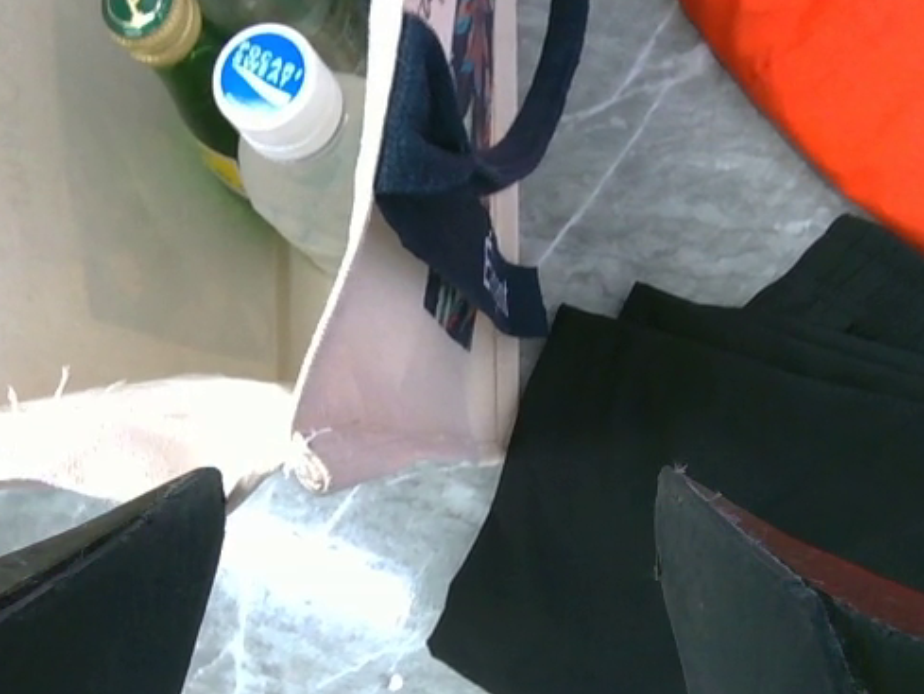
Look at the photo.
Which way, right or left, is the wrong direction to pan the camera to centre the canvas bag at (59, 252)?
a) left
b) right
b)

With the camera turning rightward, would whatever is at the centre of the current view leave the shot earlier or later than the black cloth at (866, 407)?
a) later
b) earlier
b)

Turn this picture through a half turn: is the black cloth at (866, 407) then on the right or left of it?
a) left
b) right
a)

